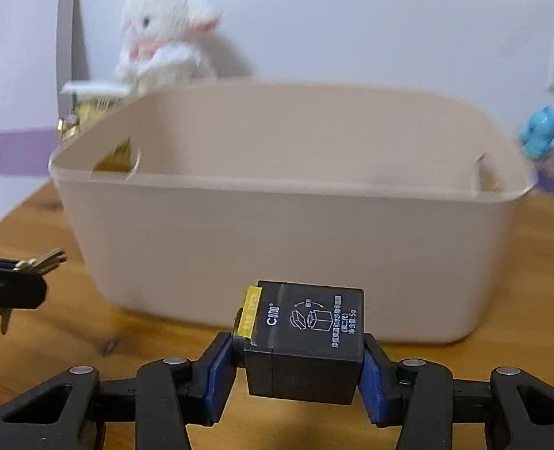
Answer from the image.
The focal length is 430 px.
The extra depth of the beige bin seen at <287, 210> over the black box seen at <306, 341> is 7.7 cm.
The image puts pixel <369, 91> at a depth of 35.3 cm.
The 3D distance between the beige bin seen at <287, 210> and the black box seen at <306, 341> comes to 8.7 cm.
Between pixel <313, 198> and pixel <76, 93>, the one lying at greater depth is pixel <76, 93>.
The distance from the camera to pixel <277, 227> comes out to 20.5 cm.
The distance from the camera to pixel <295, 39> comes out to 59.5 cm.
As the crow flies, pixel <177, 192> to pixel <369, 91> is 22.0 cm.
Pixel <119, 370> is at a depth of 24.9 cm.
